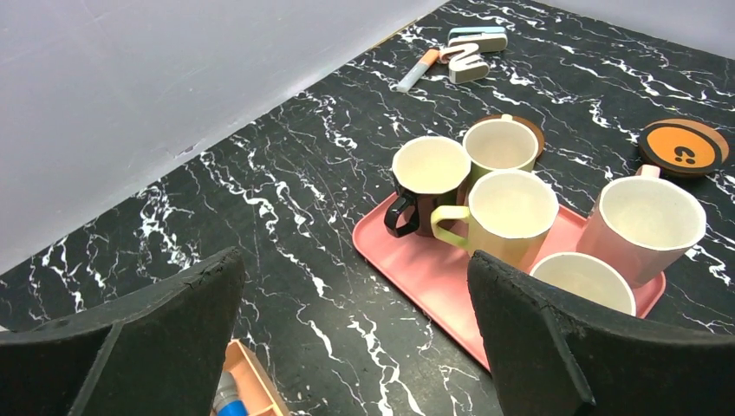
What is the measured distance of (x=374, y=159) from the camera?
58.0 cm

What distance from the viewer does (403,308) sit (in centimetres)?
43.3

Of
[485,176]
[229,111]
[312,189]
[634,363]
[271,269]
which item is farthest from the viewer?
[229,111]

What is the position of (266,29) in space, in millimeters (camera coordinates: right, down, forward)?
(-161, -310, 634)

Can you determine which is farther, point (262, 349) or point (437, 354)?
point (262, 349)

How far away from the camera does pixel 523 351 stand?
0.100m

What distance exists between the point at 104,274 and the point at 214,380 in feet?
1.712

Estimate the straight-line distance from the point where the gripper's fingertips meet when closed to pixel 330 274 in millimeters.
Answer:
332

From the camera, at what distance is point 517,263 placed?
37.3 cm

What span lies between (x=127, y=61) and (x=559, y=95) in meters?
0.660

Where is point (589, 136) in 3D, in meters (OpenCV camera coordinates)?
(0.333, -0.109, 0.540)

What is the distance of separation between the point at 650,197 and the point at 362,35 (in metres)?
0.603

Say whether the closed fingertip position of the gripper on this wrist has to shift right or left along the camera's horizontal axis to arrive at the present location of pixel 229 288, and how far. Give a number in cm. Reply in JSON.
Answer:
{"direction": "left", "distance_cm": 4.4}

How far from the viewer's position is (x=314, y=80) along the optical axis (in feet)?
2.399

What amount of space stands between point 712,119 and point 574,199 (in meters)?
0.252

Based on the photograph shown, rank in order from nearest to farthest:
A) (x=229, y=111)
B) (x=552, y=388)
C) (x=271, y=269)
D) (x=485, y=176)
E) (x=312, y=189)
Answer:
(x=552, y=388)
(x=485, y=176)
(x=271, y=269)
(x=312, y=189)
(x=229, y=111)

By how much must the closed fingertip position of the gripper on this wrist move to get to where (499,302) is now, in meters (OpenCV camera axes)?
(0.046, 0.010, -0.033)

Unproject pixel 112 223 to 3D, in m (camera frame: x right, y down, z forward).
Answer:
(-0.394, 0.018, 0.589)

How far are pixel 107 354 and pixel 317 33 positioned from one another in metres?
0.727

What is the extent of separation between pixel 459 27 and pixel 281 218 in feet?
1.804

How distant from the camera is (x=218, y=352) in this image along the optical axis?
4.82 inches

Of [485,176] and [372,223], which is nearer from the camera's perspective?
[485,176]

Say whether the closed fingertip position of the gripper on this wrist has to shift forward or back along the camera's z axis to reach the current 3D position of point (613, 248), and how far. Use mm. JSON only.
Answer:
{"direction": "forward", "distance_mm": 183}

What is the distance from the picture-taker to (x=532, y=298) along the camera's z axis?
9.6 cm

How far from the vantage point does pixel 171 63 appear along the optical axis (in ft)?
1.873

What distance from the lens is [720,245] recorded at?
16.38 inches

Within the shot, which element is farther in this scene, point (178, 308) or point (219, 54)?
point (219, 54)
